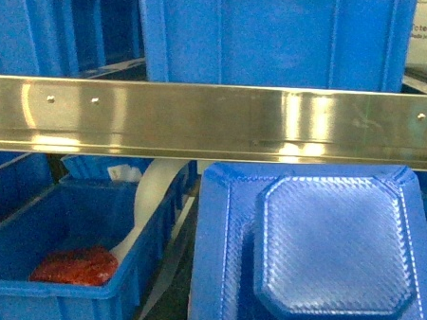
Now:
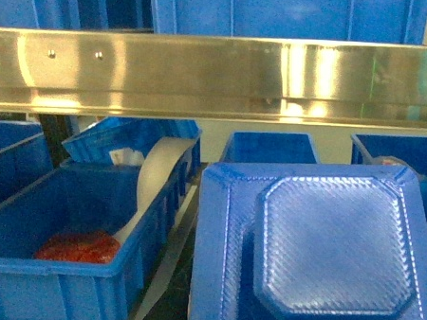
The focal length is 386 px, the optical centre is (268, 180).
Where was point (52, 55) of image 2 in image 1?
[52, 100]
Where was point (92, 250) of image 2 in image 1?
[90, 267]
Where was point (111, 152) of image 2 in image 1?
[109, 169]
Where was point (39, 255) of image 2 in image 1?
[38, 271]
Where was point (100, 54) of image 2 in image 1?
[97, 99]
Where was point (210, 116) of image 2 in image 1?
[205, 156]
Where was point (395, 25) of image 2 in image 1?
[375, 72]
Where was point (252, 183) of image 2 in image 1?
moved
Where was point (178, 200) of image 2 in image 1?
[175, 214]
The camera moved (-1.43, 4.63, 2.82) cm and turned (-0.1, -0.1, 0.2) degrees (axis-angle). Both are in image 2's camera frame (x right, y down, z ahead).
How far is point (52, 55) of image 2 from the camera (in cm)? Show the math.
In image 1: (52, 100)
Lens distortion: small
With the camera's turn undone = (52, 100) rotated by (0.1, 0.1, -0.2) degrees = (53, 100)
Parallax in y = 100 - 55 = 45 px
Pixels from centre = 100 - 180 = -80 px
Depth = (focal length * move down - pixels from centre * move ahead) / parallax = (386 * 4.63 - (-80) * 2.82) / 45 = (1787.18 - (-225.6)) / 45 = 2012.78 / 45 = 44.7 cm
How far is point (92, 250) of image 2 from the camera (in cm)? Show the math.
In image 1: (90, 267)
Lens distortion: small
With the camera's turn undone = (90, 267) rotated by (0.1, 0.1, -0.2) degrees = (91, 267)
Parallax in y = 267 - 250 = 17 px
Pixels from centre = 267 - 180 = 87 px
Depth = (focal length * move down - pixels from centre * move ahead) / parallax = (386 * 4.63 - 87 * 2.82) / 17 = (1787.18 - 245.34) / 17 = 1541.84 / 17 = 90.7 cm
